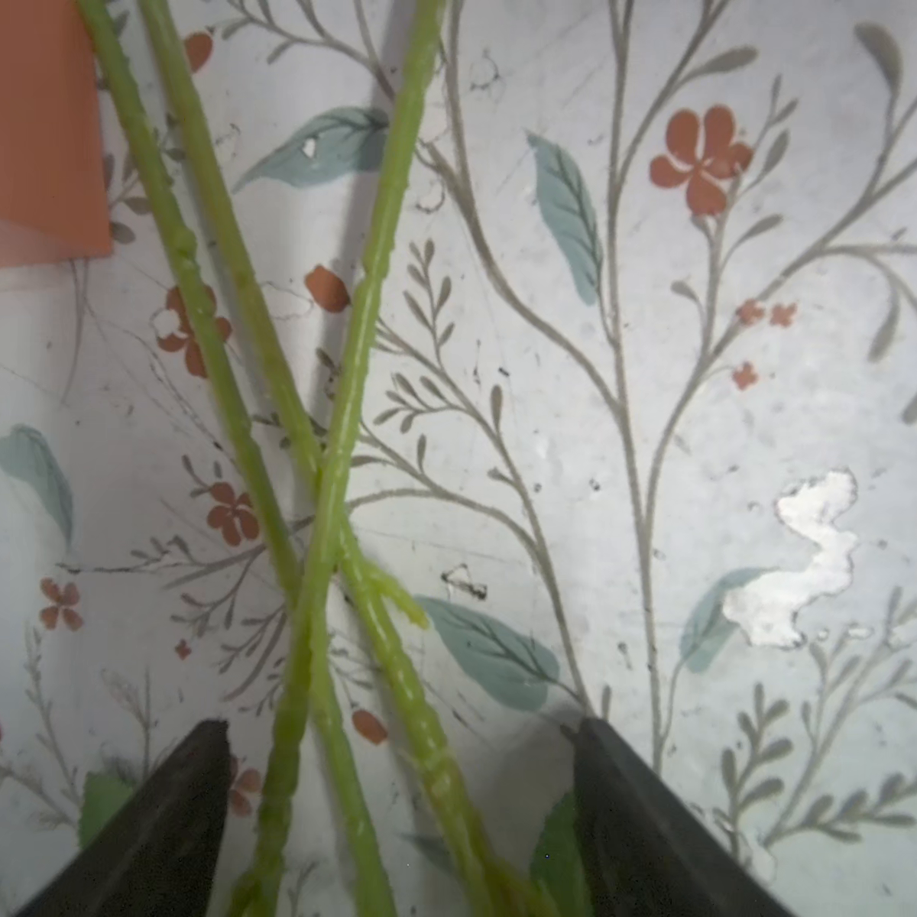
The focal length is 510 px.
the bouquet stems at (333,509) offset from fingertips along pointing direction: 2.1 cm
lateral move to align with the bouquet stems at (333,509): 1.6 cm left
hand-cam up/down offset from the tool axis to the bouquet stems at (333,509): 3.5 cm up
